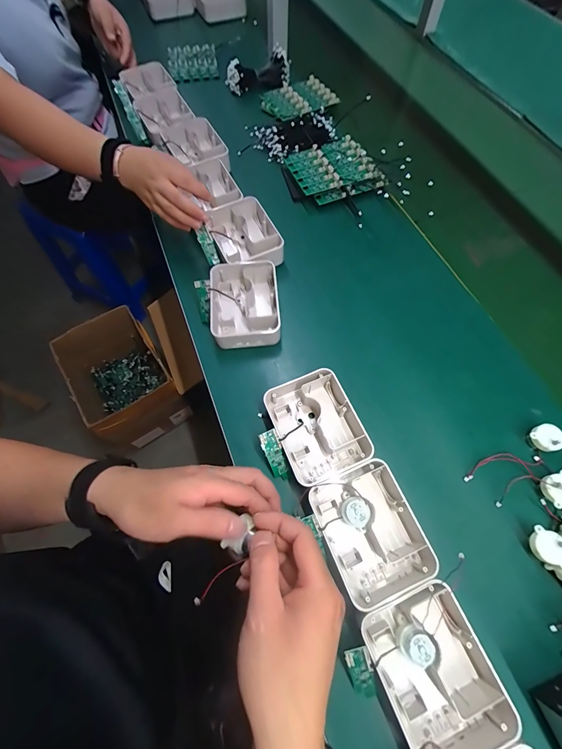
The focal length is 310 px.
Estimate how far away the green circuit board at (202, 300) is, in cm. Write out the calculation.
Opposite edges: (201, 279), (204, 324)
Physical size ≈ 6.8 cm
Apparent size = √((204 - 201)² + (324 - 279)²) = 45 px
Depth = focal length × physical size / apparent size = 310 × 6.8 / 45 = 46.8 cm
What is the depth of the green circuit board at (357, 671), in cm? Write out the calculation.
Opposite edges: (353, 648), (367, 697)
Physical size ≈ 4.9 cm
Apparent size = √((367 - 353)² + (697 - 648)²) = 51 px
Depth = focal length × physical size / apparent size = 310 × 4.9 / 51 = 29.8 cm
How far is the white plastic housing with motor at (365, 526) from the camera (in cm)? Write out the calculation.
Opposite edges: (343, 474), (403, 594)
Physical size ≈ 15.1 cm
Apparent size = √((403 - 343)² + (594 - 474)²) = 134 px
Depth = focal length × physical size / apparent size = 310 × 15.1 / 134 = 34.9 cm
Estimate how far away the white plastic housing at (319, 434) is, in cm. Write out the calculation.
Opposite edges: (293, 379), (340, 473)
Physical size ≈ 13.5 cm
Apparent size = √((340 - 293)² + (473 - 379)²) = 105 px
Depth = focal length × physical size / apparent size = 310 × 13.5 / 105 = 39.9 cm
